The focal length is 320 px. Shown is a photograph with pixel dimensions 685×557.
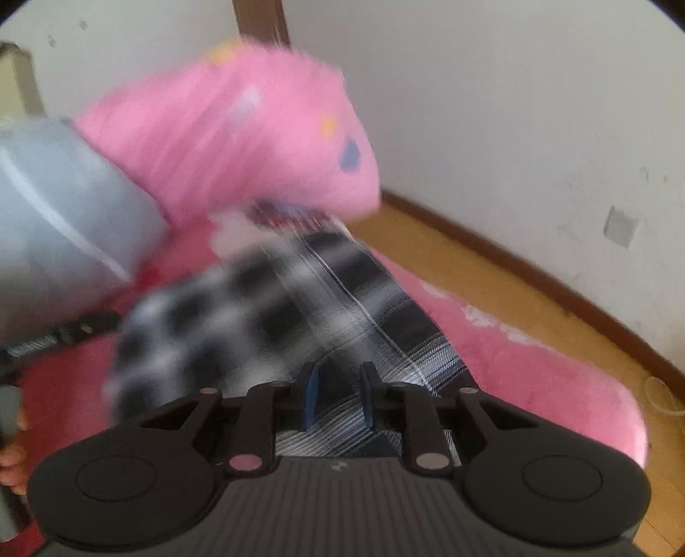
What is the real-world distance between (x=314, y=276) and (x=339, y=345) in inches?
2.38

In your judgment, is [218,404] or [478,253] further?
[478,253]

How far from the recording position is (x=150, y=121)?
27.5 centimetres

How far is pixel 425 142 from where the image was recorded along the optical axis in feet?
3.08

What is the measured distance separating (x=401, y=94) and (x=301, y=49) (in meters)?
0.65

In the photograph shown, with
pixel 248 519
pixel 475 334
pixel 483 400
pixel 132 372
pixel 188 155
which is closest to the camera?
pixel 248 519

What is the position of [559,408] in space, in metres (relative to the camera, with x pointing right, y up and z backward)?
(0.143, -0.075, -0.162)

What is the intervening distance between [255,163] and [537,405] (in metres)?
0.36

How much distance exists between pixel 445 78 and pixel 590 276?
2.241 ft

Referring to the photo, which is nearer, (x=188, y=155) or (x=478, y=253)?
(x=188, y=155)

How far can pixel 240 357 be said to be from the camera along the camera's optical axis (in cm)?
17.5

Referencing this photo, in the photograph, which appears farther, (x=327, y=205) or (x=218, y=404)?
(x=327, y=205)

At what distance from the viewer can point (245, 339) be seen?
7.19 inches

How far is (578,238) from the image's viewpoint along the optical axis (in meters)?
0.64

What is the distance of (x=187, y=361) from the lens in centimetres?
18.2

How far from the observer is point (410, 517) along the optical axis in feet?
0.13

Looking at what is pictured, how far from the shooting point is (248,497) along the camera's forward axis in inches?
1.68

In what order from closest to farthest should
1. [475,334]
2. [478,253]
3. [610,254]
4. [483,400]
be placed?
1. [483,400]
2. [475,334]
3. [610,254]
4. [478,253]

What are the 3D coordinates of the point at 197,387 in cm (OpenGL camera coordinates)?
(-8.5, -5.5, -16.8)

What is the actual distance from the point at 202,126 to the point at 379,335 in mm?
302

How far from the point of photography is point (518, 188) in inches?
28.92

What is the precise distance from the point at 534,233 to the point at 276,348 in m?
0.84

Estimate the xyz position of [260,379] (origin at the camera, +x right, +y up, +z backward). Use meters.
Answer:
(-0.043, -0.046, -0.162)
